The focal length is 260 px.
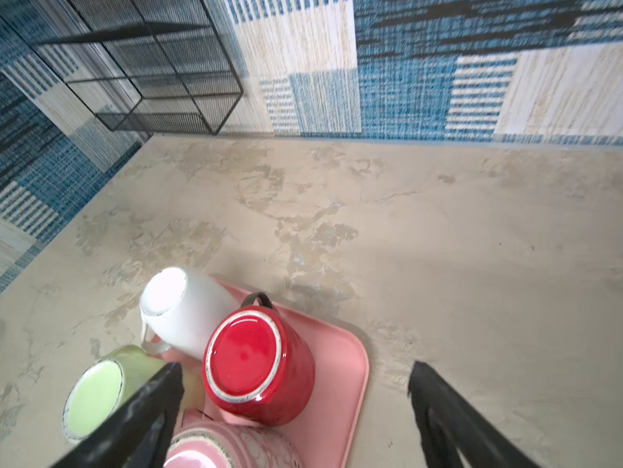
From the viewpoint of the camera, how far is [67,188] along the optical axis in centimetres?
60.8

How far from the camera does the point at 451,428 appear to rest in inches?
2.91

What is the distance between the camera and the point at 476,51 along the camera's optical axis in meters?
0.360

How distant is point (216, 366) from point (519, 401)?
26.2cm

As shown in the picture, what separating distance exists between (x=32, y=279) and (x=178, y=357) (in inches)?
16.07

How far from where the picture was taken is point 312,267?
0.358m

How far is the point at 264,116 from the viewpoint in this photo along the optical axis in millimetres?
561

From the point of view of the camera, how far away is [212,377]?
21.7 centimetres

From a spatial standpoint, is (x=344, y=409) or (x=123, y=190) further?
(x=123, y=190)

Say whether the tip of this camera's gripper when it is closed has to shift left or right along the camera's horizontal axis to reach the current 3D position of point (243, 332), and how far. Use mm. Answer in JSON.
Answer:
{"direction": "left", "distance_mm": 55}

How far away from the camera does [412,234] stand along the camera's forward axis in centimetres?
35.2

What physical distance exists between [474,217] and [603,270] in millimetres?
121

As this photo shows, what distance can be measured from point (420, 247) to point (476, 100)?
0.237m

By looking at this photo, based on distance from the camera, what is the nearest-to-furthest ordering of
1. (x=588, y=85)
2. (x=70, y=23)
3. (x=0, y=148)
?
(x=588, y=85) < (x=0, y=148) < (x=70, y=23)

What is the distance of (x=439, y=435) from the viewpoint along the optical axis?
0.085m

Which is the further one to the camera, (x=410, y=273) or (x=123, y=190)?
(x=123, y=190)

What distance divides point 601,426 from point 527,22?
390 millimetres

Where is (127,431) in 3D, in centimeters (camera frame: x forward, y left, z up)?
(6.3, 4.6, -4.6)

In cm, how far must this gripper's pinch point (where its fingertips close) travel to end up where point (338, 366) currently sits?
20.5

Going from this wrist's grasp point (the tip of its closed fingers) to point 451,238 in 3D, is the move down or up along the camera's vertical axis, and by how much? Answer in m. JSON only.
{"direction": "up", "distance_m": 0.044}

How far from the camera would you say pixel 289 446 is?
237 mm

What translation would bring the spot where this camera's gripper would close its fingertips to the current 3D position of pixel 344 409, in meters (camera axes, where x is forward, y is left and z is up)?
(0.164, -0.037, -0.109)

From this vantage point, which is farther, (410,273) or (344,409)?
(410,273)

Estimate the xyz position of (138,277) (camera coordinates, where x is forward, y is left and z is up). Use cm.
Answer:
(41.9, 28.8, -6.8)

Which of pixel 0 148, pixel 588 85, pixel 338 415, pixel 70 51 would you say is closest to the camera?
pixel 338 415

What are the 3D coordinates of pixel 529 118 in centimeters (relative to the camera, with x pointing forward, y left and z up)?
(39.8, -31.5, 15.7)

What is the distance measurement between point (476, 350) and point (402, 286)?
0.289 feet
